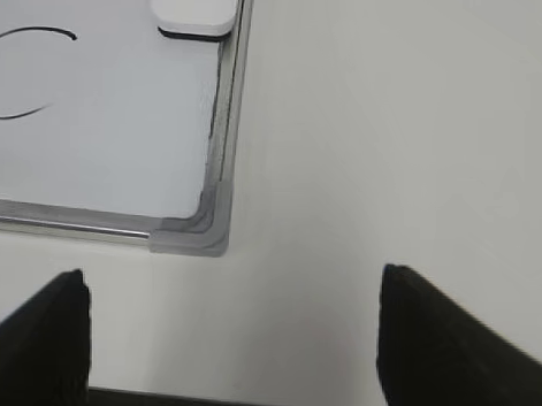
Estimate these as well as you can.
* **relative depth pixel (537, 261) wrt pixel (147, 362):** 5.2 centimeters.
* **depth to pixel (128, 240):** 34.5 centimeters.
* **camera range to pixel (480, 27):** 46.0 centimeters.
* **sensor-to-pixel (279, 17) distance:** 44.5 centimeters.
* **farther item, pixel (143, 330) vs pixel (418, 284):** Pixel (143, 330).
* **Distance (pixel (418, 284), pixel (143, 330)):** 24.9 centimeters.
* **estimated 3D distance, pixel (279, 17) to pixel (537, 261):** 25.6 centimeters.
